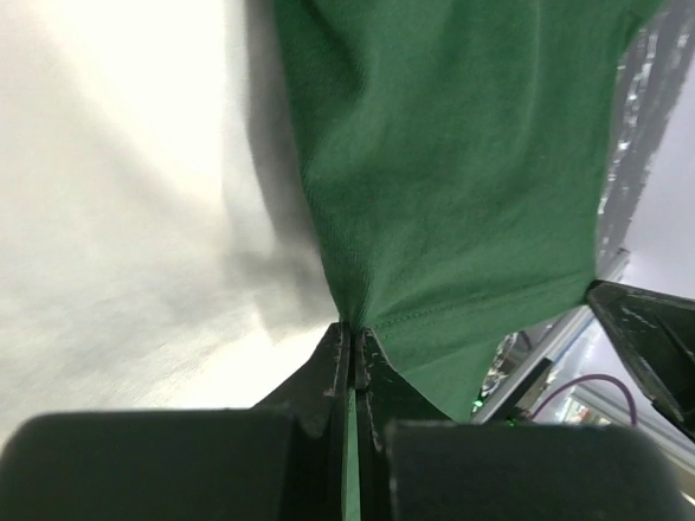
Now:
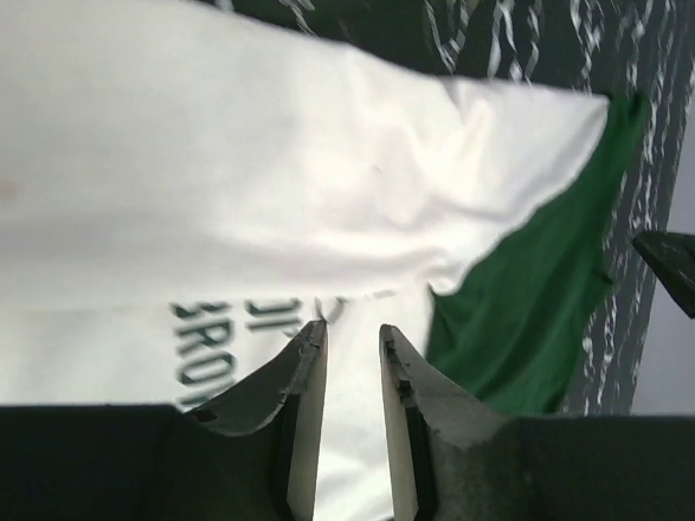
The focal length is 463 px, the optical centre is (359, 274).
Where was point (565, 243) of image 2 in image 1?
out of view
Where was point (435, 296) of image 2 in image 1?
out of view
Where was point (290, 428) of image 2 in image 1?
on the gripper
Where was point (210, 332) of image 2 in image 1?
out of view
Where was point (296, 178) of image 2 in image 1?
out of view
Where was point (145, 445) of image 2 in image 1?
on the gripper
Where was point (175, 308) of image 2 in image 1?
out of view
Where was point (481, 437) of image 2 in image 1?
on the gripper
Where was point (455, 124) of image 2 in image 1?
out of view
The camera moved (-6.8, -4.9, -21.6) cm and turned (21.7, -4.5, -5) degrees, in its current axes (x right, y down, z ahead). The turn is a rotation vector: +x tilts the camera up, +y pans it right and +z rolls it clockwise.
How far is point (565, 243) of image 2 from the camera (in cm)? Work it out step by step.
Match in image 1: out of view, so can't triangulate
Depth by eye ~ 41.6 cm
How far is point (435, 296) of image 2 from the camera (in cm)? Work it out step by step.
Match in image 1: out of view, so can't triangulate
Depth by eye ~ 33.2 cm
